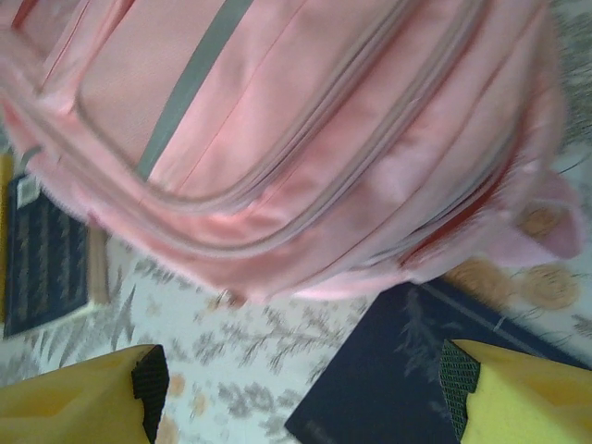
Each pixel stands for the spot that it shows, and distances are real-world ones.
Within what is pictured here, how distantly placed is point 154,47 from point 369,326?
20.9 cm

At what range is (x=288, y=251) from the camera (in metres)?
0.196

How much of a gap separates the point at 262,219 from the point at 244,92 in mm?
65

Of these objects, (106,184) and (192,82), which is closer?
(192,82)

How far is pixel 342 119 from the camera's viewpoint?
17.7 centimetres

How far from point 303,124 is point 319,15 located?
5.2 cm

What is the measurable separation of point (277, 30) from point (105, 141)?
114 mm

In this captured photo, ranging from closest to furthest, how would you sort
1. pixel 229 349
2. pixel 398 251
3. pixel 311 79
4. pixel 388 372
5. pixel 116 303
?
pixel 311 79 → pixel 398 251 → pixel 388 372 → pixel 229 349 → pixel 116 303

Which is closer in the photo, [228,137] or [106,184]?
[228,137]

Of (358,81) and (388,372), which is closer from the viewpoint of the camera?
(358,81)

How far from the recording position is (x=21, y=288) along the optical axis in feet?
1.198

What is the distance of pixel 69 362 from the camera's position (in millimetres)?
330

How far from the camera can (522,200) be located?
0.185 metres

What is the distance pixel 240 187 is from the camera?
0.590 feet

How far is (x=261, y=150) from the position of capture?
175mm

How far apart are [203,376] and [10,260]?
0.881 feet

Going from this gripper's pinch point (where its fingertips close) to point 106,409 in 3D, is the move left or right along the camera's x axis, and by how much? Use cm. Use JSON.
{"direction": "left", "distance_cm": 3.7}

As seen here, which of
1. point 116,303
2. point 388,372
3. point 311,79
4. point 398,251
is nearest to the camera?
point 311,79

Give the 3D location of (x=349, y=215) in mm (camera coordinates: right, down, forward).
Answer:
(26, -3, 188)

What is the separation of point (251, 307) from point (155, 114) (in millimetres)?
157

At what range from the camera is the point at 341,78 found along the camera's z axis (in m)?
0.169

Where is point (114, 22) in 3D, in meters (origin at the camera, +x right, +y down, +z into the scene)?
(-0.116, -0.125, 0.224)

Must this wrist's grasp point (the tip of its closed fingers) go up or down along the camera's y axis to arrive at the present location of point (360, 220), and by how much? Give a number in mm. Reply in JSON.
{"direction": "up", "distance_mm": 36}

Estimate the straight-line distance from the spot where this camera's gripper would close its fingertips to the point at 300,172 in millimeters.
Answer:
108

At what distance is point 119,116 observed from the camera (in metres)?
0.203

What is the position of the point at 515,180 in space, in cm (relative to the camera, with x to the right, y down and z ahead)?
(11.0, -2.1, 18.2)

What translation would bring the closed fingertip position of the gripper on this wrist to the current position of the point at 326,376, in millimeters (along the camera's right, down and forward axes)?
(16, 57, 124)
